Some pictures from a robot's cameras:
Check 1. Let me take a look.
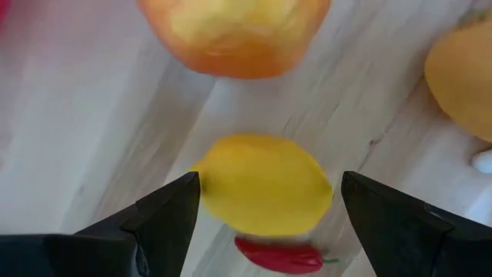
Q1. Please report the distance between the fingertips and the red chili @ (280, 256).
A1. approximately 2.7 inches

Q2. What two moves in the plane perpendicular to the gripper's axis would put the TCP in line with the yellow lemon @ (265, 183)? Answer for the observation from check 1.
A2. left by 0.1 inches and up by 0.1 inches

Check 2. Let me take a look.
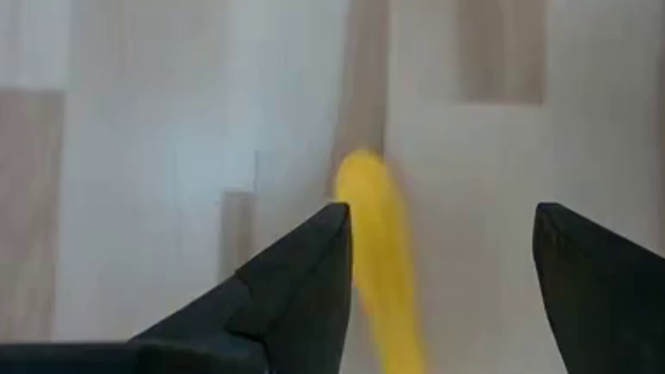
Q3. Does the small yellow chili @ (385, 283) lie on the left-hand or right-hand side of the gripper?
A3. left

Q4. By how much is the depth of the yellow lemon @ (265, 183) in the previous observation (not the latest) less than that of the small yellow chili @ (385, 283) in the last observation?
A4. 1.4 inches

